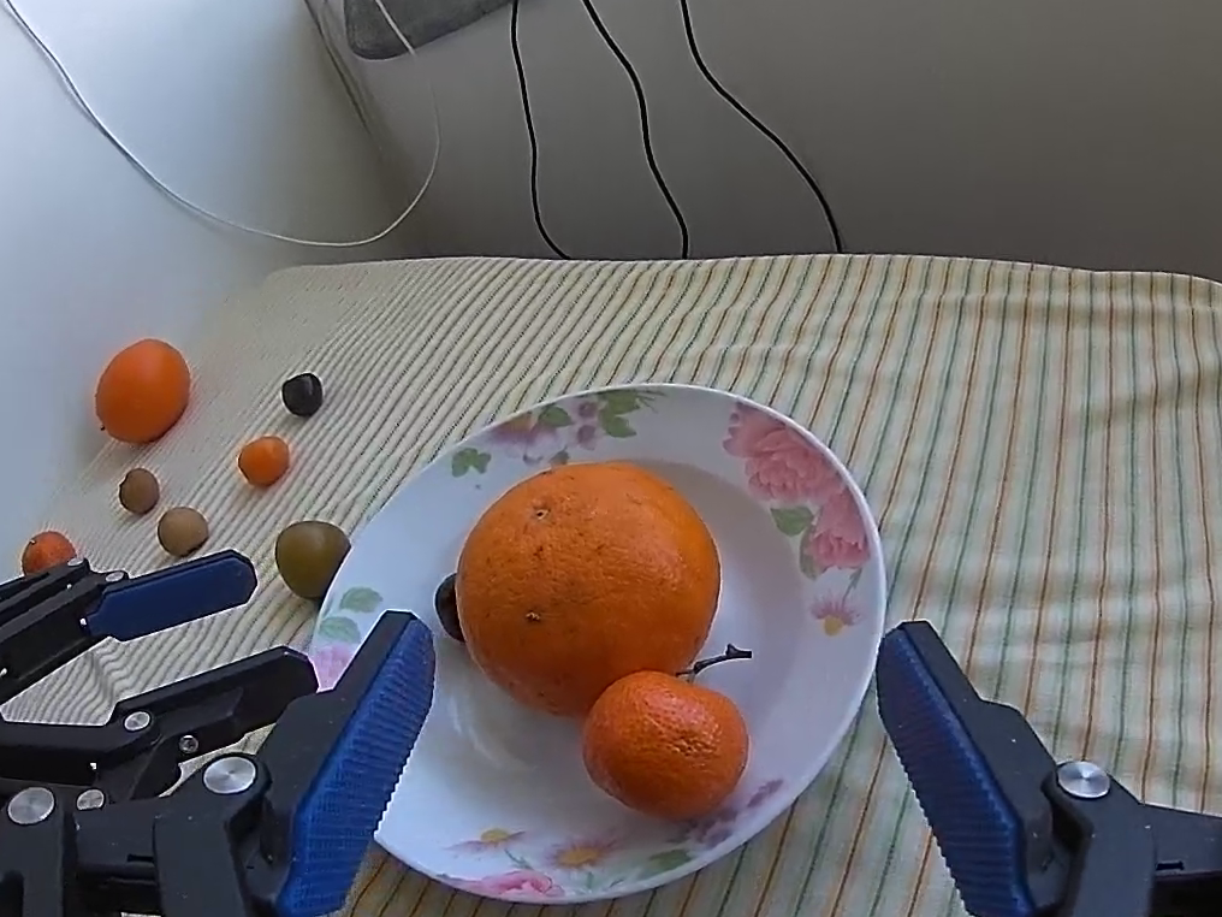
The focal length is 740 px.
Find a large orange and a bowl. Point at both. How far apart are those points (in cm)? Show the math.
Large orange: at (587, 574), depth ≈ 17.3 cm
Bowl: at (494, 808), depth ≈ 17.9 cm
Offset in the image plane ≈ 7.3 cm
Depth offset = 17.9 − 17.3 = 0.6 cm
Straight-line distance = √(offset in the image plane² + depth offset²) = √(7.3² + 0.6²) = 7.3 cm
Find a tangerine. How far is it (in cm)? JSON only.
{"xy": [668, 747], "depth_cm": 14.6}
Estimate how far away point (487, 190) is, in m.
0.591
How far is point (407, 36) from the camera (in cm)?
51.7
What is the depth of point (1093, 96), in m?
0.348
